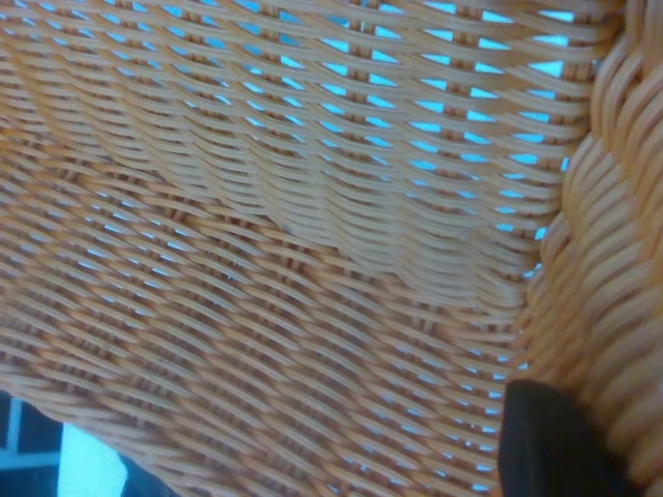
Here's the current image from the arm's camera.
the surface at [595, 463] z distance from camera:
9 cm.
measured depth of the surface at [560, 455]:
9 cm.
